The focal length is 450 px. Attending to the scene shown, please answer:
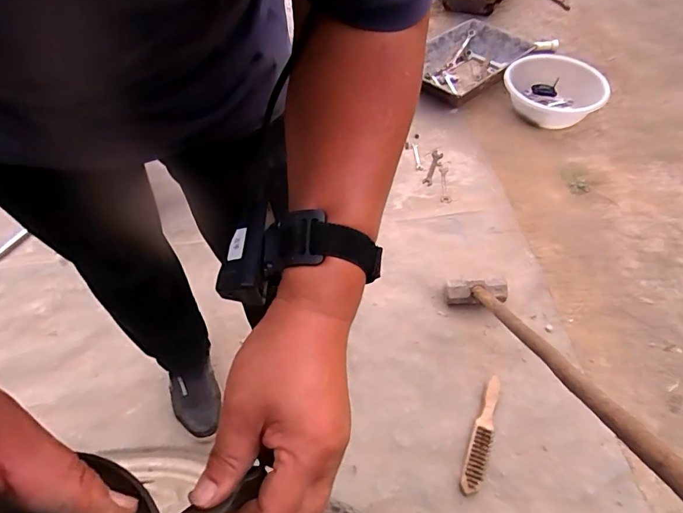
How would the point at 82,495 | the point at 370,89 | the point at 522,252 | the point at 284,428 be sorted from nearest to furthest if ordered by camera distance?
1. the point at 82,495
2. the point at 284,428
3. the point at 370,89
4. the point at 522,252

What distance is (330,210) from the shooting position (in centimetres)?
28.2

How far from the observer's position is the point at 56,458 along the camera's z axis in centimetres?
19.8

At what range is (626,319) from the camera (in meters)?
1.048

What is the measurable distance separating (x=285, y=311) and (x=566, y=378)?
16.78 inches

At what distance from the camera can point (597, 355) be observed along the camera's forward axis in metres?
0.958

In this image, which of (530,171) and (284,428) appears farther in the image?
(530,171)

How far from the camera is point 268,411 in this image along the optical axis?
24.7 cm

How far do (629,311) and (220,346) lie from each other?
3.323ft

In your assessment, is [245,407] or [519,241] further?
[519,241]

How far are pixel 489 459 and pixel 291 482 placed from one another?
30.53 inches

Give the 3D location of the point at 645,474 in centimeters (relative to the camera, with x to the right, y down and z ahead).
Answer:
(61.4, 44.0, 85.1)

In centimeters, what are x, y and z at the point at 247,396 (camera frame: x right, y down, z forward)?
(-5.2, 7.8, 25.3)

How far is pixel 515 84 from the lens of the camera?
160.7 centimetres

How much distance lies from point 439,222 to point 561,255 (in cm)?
34.9

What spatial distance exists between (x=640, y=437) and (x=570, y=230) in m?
0.966

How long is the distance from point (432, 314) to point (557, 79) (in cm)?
112.1

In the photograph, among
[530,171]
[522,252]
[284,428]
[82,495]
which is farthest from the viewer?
[530,171]

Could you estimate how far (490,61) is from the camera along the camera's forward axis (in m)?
1.744

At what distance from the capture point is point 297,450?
0.786ft

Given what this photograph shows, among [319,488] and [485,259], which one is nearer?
[319,488]

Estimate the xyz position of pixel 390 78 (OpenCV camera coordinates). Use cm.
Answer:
(3.2, -11.6, 29.0)

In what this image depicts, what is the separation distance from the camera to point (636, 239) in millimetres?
1166
